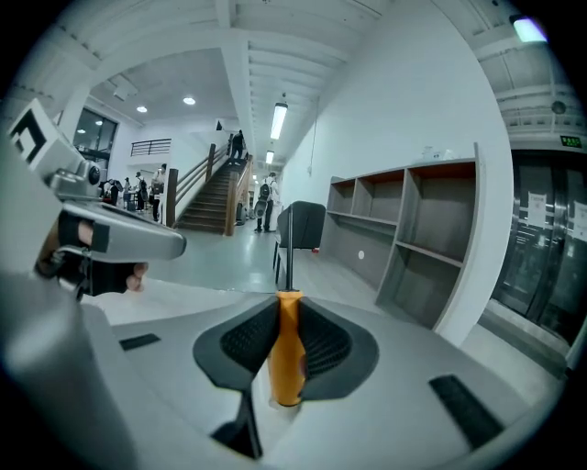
| lens-to-orange-handled screwdriver distance | 93 mm. |
